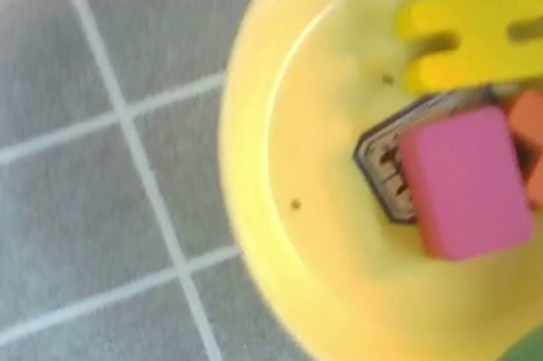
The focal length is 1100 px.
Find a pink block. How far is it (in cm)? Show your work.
Location: (460, 159)
Edge pixels: (447, 119), (485, 252)
Apparent size = sqrt((485 - 447)**2 + (252 - 119)**2) = 138 px
Physical size ~ 3.2 cm
Distance = focal length * physical size / apparent size = 1100 * 3.2 / 138 = 25.5 cm
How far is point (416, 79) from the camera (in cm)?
25.4
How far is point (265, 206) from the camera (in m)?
0.252
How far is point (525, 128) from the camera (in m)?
0.255
